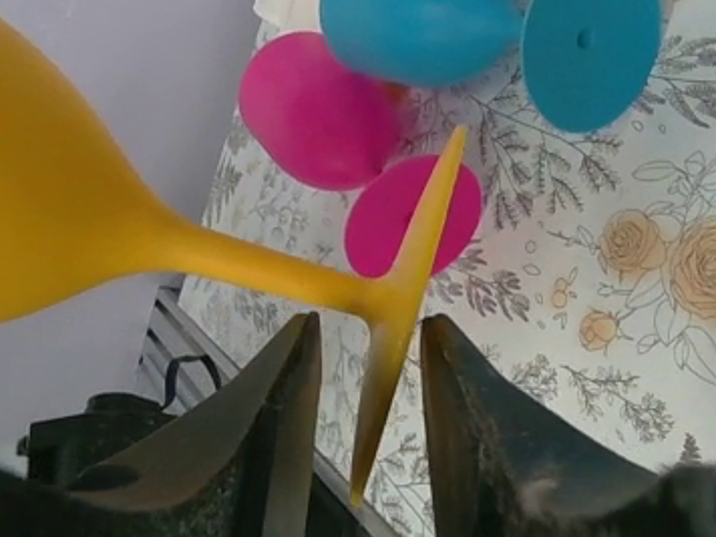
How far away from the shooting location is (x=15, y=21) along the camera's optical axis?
2.104 feet

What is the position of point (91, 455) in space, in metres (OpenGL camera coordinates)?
(-0.142, -0.099, -0.426)

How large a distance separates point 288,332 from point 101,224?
0.042 meters

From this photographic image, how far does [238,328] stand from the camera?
0.615 m

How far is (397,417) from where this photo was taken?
0.431 m

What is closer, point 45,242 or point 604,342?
point 45,242

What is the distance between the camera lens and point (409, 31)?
0.378 m

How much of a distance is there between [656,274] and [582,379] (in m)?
0.055

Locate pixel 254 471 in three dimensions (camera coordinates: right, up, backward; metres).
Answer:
(-0.011, -0.021, -0.082)

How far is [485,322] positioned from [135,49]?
18.01 inches

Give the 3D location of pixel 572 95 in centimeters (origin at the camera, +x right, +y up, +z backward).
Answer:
(8.7, 7.0, -31.3)

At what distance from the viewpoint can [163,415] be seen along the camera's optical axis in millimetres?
452

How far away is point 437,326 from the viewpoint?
137 millimetres

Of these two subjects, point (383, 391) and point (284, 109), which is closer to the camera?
point (383, 391)

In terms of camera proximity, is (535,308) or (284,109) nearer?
(535,308)

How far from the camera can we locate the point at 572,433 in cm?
9.1

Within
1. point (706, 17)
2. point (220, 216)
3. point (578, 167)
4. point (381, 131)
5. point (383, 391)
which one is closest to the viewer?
point (383, 391)

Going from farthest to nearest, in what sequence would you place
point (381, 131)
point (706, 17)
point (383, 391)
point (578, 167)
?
point (381, 131), point (578, 167), point (706, 17), point (383, 391)

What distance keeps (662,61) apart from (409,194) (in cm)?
12.7

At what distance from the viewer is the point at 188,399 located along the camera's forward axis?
0.662 m

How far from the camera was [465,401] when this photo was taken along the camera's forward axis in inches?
3.97

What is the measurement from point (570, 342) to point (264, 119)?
0.227 m

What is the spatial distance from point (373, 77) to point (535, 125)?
0.331ft
